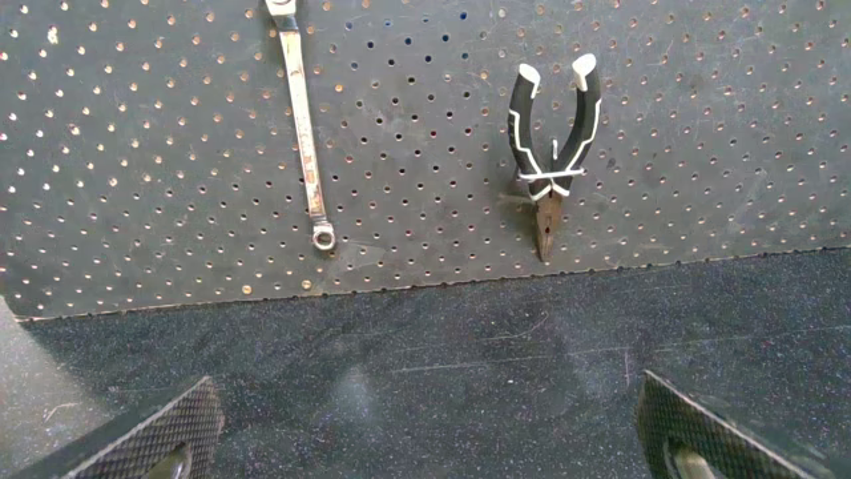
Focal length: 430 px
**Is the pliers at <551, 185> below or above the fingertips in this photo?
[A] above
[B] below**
[A]

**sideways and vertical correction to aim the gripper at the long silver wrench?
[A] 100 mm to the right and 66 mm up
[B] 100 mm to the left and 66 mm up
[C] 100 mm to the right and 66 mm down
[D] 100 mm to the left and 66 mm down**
[B]

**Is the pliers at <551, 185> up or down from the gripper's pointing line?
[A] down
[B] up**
[A]

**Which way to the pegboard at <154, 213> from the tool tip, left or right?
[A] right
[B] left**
[B]

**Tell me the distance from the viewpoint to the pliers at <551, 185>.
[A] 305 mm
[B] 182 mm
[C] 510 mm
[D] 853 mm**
[A]

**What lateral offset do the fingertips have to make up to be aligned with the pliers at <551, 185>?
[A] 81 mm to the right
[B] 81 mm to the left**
[A]

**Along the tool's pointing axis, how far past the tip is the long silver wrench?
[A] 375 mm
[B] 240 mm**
[B]

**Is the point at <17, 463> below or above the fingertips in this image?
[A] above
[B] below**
[B]

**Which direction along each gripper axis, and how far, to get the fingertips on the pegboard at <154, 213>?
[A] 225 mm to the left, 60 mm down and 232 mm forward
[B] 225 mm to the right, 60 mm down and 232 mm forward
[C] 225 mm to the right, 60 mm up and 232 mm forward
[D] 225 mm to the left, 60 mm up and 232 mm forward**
[A]

